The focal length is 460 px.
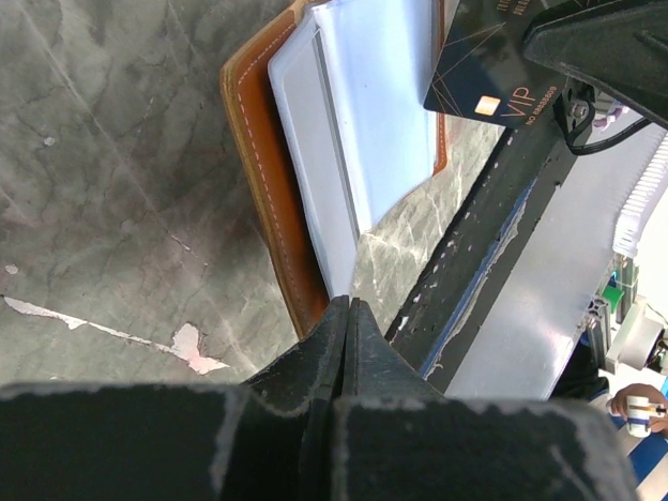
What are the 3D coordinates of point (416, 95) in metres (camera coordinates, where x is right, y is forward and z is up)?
(0.037, 0.204, 0.069)

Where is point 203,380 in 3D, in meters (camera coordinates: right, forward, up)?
(-0.053, 0.194, -0.054)

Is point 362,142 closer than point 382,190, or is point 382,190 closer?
point 362,142

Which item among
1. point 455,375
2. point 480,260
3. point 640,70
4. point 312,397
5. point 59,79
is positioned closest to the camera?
point 312,397

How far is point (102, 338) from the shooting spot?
0.515ft

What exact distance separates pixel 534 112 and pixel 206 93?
0.138 metres

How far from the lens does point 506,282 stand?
1.281 ft

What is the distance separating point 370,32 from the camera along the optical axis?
0.561 ft

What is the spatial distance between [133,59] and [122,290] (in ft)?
0.234

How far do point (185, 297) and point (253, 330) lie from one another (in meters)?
0.040

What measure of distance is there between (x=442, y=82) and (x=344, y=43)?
56 millimetres

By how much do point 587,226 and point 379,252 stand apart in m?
0.389

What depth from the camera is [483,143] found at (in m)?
0.287

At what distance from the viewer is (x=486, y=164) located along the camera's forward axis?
1.003ft

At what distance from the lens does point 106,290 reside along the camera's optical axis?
0.152 metres

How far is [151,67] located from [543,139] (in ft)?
0.974

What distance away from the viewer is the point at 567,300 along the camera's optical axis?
0.586m

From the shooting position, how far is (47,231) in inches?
5.30

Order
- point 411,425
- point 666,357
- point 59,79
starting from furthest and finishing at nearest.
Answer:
point 666,357 → point 59,79 → point 411,425

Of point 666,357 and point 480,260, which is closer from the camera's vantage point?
point 480,260

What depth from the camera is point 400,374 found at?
0.278ft

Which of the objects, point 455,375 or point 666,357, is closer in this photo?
point 455,375

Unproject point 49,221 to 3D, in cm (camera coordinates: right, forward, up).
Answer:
(-7.9, 13.4, 0.8)
